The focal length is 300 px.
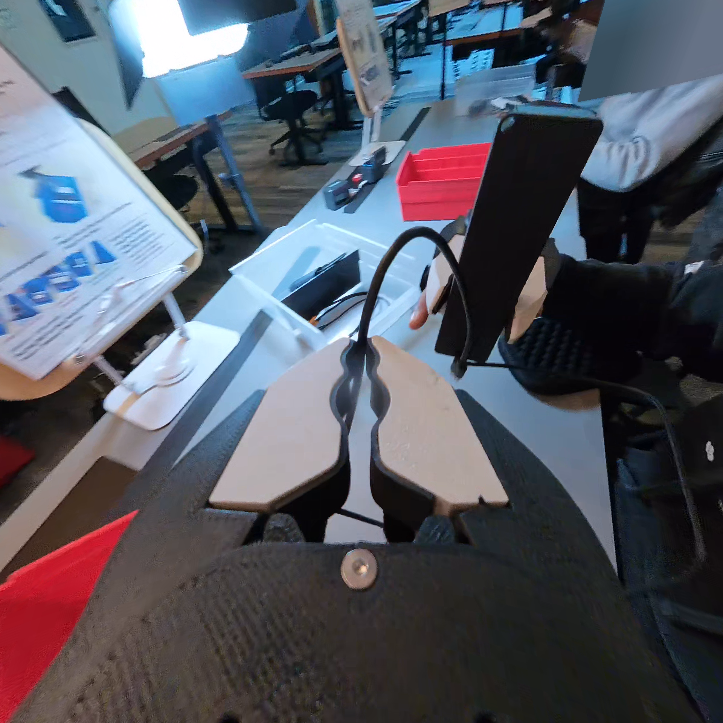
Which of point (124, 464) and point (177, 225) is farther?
point (177, 225)

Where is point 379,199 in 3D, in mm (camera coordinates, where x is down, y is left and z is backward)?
(-494, -55, -924)

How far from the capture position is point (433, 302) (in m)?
0.233

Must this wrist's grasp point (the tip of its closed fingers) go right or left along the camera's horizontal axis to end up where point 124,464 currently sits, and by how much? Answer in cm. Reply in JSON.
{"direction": "left", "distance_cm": 36.5}

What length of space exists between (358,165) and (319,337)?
3.143ft

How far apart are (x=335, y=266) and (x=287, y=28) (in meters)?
0.451

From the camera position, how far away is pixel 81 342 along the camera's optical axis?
1.308ft

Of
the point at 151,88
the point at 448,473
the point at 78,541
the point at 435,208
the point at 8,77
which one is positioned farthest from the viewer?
the point at 151,88

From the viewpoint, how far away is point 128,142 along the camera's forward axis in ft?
5.773

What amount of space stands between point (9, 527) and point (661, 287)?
3.068ft

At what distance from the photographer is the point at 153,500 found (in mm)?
64

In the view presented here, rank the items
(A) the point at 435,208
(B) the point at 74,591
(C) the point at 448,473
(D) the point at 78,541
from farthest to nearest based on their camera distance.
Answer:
(A) the point at 435,208 → (B) the point at 74,591 → (D) the point at 78,541 → (C) the point at 448,473

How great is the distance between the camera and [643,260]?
1.573 meters

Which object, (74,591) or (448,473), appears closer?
(448,473)

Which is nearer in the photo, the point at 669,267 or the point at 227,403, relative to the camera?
the point at 669,267

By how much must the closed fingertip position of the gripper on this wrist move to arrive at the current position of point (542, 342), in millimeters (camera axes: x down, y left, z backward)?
(-20, -276, -317)

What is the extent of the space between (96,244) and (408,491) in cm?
54.7

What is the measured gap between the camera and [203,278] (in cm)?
212.8

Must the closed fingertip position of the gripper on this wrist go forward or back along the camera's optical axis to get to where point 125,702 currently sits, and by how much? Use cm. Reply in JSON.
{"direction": "back", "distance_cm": 10.7}

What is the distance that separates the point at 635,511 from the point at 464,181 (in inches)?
26.96

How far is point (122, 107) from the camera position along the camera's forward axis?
3.842 metres

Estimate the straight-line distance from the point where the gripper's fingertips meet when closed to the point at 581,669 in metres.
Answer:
0.119

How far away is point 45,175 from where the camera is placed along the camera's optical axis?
382 mm

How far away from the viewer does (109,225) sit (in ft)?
1.407

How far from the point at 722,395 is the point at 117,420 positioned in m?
0.823

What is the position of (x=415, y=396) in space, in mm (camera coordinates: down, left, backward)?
(11, -16, -92)

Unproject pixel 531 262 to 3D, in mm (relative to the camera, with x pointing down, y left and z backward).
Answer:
(-63, -108, -193)
